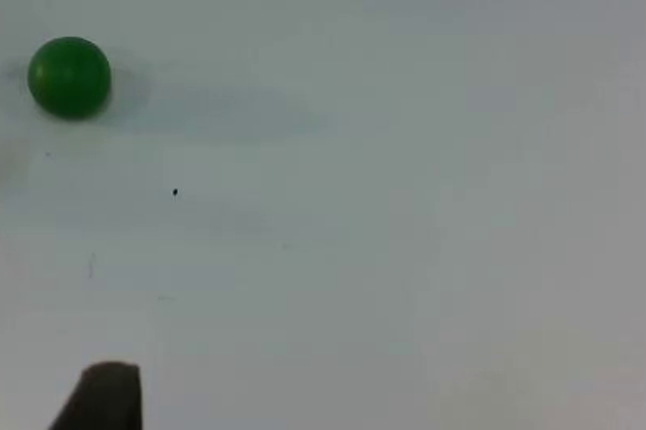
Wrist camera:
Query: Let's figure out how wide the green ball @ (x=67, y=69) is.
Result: about 4.3 centimetres
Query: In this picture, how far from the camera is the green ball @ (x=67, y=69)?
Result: about 50.3 centimetres
